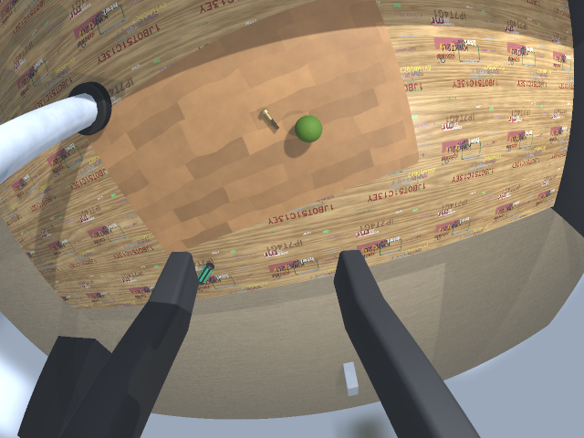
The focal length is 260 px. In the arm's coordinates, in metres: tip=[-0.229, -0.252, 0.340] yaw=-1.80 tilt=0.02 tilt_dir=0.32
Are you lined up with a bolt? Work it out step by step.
Bolt: pixel (269, 118)
Going straight down, the gripper lands at: (268, 120)
Gap right in the picture ~ 0.001 m
Gap up in the picture ~ 0.005 m
Picture right, in the arm's axes = (cos(yaw), sin(yaw)) = (cos(-1.80), sin(-1.80)) = (-0.227, -0.974)
Picture up, in the arm's axes = (-sin(yaw), cos(yaw)) = (0.974, -0.227)
Move = gap right * picture right + gap up * picture up = 0.001 * (-0.227, -0.974) + 0.005 * (0.974, -0.227) = (0.005, -0.002) m
New position = tip + move = (-0.229, -0.252) + (0.005, -0.002) = (-0.224, -0.254) m
Length of the move = sqrt(0.005**2 + (-0.002)**2) = 0.005 m
Lined up (within 0.02 m)? 0.005 < 0.02, so yes
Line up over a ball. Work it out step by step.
Ball: pixel (308, 129)
Going straight down, the gripper lands at: (268, 120)
Gap right in the picture ~ 0.054 m
Gap up in the picture ~ -0.003 m
Picture right, in the arm's axes = (cos(yaw), sin(yaw)) = (cos(-1.80), sin(-1.80)) = (-0.227, -0.974)
Picture up, in the arm's axes = (-sin(yaw), cos(yaw)) = (0.974, -0.227)
Move = gap right * picture right + gap up * picture up = 0.054 * (-0.227, -0.974) + (-0.003) * (0.974, -0.227) = (-0.015, -0.052) m
New position = tip + move = (-0.229, -0.252) + (-0.015, -0.052) = (-0.244, -0.304) m
Length of the move = sqrt((-0.015)**2 + (-0.052)**2) = 0.054 m
Lined up before moving (within 0.02 m)? 0.054 >= 0.02, so no
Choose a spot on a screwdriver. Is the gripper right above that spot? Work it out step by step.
Screwdriver: pixel (205, 273)
Going straight down, the gripper lands at: (268, 120)
Gap right in the picture ~ -0.129 m
Gap up in the picture ~ -0.290 m
Picture right, in the arm's axes = (cos(yaw), sin(yaw)) = (cos(-1.80), sin(-1.80)) = (-0.227, -0.974)
Picture up, in the arm's axes = (-sin(yaw), cos(yaw)) = (0.974, -0.227)
Move = gap right * picture right + gap up * picture up = -0.129 * (-0.227, -0.974) + (-0.290) * (0.974, -0.227) = (-0.253, 0.191) m
New position = tip + move = (-0.229, -0.252) + (-0.253, 0.191) = (-0.482, -0.061) m
Length of the move = sqrt((-0.253)**2 + 0.191**2) = 0.317 m
Lined up (within 0.02 m)? 0.317 >= 0.02, so no
